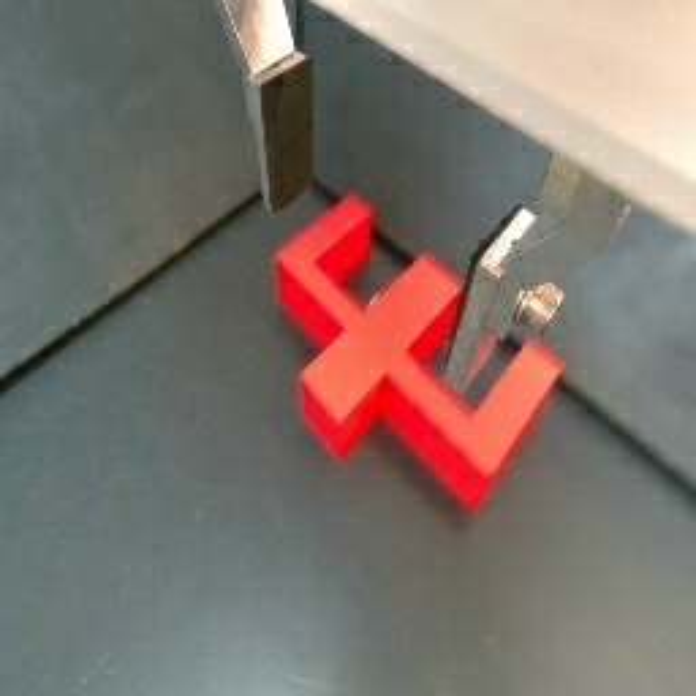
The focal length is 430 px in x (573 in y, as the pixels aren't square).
[INFO] distance to the spot at pixel <72, 232> minus distance to the spot at pixel <536, 406> (m): 0.051
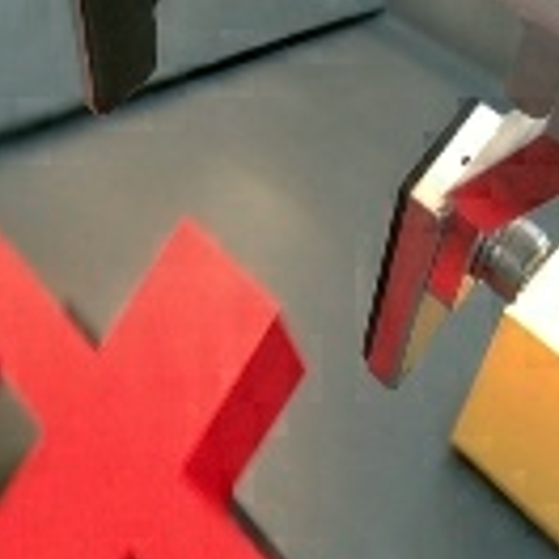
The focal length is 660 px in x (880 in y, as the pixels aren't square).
[INFO] distance to the spot at pixel <362, 124> minus distance to the spot at pixel <434, 357> (m): 0.131
